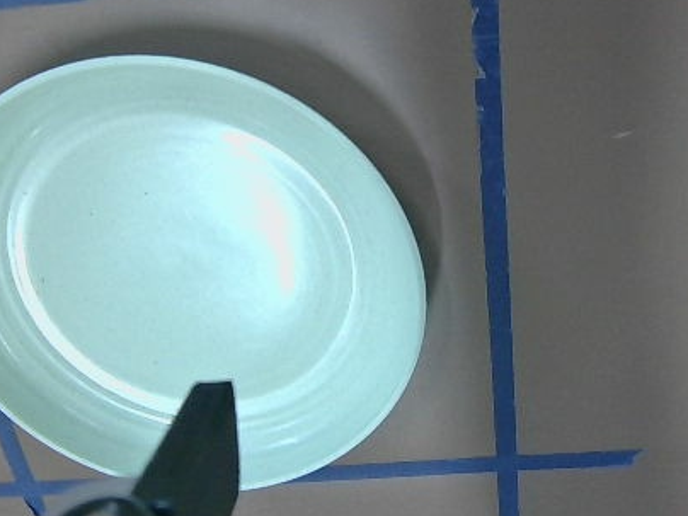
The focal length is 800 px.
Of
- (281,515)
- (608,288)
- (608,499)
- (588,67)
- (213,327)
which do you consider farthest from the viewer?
(281,515)

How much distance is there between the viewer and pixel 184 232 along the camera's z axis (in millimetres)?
328

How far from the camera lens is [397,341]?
1.072 ft

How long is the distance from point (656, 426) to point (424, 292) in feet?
0.46

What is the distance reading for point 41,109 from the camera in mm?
296

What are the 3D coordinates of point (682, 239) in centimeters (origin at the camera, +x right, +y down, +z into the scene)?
(13.7, -0.7, 31.2)

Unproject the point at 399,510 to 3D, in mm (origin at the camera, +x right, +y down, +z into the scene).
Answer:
(28, 124, 401)

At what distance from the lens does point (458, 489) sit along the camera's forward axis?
15.39 inches

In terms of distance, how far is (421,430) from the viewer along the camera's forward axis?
1.227ft

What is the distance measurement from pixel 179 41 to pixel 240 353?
0.14 metres

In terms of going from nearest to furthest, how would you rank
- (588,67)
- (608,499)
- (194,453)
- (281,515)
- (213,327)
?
(194,453) → (588,67) → (213,327) → (608,499) → (281,515)

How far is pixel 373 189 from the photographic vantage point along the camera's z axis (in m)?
0.29

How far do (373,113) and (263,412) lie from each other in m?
0.15

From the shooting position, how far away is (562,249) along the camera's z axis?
1.050ft

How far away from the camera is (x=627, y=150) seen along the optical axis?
296 millimetres

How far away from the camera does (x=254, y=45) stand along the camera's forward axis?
291 millimetres

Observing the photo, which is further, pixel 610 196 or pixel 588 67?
pixel 610 196

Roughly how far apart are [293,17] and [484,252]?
4.74 inches

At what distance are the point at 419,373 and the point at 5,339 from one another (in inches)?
6.95

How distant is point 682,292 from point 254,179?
18.2cm

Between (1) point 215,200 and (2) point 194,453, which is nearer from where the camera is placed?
(2) point 194,453

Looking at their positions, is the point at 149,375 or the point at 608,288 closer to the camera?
the point at 608,288

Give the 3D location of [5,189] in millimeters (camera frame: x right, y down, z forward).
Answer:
(-131, -27, 321)
